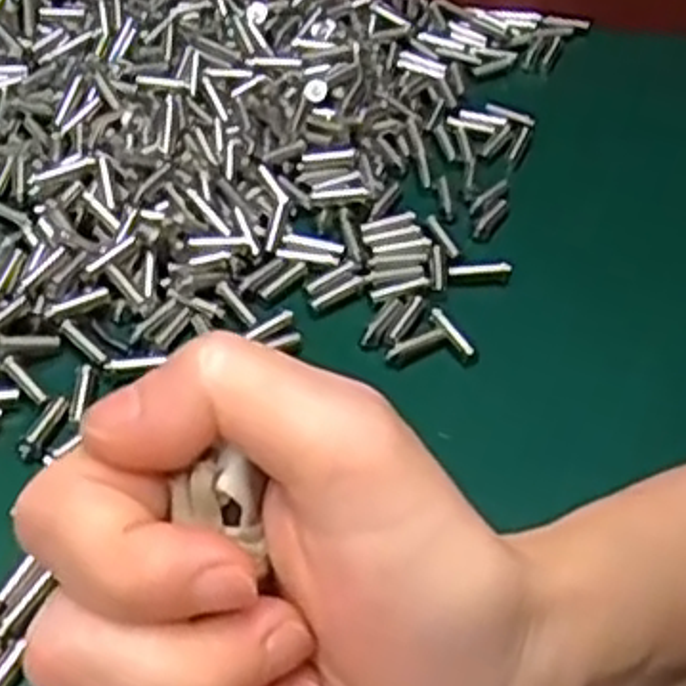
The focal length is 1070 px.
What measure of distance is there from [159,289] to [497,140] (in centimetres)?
15.1

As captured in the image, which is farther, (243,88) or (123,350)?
(243,88)

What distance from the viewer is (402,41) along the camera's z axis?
1.484 feet

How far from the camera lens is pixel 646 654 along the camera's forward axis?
19.9cm

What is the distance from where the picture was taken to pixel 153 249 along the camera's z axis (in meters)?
0.339

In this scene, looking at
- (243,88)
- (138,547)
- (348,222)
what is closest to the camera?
(138,547)

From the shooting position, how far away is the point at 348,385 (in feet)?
0.588

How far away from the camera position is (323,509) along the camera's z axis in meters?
0.171

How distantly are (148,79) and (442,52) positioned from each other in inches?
5.20

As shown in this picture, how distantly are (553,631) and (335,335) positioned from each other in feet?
0.528

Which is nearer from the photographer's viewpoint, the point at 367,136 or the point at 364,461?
the point at 364,461

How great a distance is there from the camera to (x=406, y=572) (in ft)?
0.558

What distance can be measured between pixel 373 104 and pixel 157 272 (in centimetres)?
12.5

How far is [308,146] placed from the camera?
38.8 centimetres

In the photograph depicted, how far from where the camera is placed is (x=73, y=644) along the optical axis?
6.82 inches

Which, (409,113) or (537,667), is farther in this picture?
(409,113)

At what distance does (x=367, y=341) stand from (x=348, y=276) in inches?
1.06

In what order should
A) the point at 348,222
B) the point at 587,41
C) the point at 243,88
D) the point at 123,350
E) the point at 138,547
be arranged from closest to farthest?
1. the point at 138,547
2. the point at 123,350
3. the point at 348,222
4. the point at 243,88
5. the point at 587,41

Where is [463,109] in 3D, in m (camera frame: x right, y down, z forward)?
(0.047, -0.092, 0.421)

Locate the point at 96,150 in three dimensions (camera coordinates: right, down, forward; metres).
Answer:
(-0.086, -0.067, 0.366)

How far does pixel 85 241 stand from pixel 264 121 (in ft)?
0.301

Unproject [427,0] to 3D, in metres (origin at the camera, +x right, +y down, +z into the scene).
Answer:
(0.037, -0.150, 0.466)

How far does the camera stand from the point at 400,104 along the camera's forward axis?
413mm
